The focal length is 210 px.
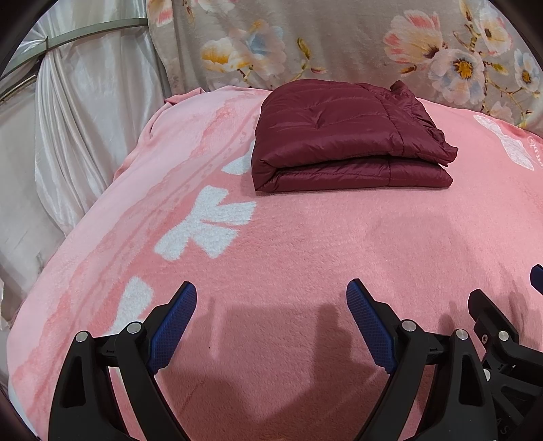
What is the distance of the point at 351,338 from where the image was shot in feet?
0.38

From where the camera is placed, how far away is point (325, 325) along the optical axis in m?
0.12

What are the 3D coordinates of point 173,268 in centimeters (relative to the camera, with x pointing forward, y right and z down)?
(18.1, -9.4, 4.0)

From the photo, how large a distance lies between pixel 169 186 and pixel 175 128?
0.24m

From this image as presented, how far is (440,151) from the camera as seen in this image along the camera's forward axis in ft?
0.56

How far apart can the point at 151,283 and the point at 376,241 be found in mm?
207

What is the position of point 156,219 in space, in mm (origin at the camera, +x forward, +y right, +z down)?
(242, -149, -10)

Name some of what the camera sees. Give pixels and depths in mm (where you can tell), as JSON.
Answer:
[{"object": "grey floral cloth", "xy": [339, 44]}, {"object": "pale satin curtain", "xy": [85, 118]}, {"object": "pink blanket", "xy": [305, 244], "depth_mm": 177}]

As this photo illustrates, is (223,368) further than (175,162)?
No

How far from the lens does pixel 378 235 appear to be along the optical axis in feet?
0.55

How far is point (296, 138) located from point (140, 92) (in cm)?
55.8

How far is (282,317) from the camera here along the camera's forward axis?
135 millimetres

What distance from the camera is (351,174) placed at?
0.21 m

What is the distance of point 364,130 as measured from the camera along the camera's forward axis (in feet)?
0.64

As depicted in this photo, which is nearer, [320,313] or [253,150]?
[320,313]

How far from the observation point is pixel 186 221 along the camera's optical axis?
227mm

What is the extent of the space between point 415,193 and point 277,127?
0.592ft

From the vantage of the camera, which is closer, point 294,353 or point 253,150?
point 294,353
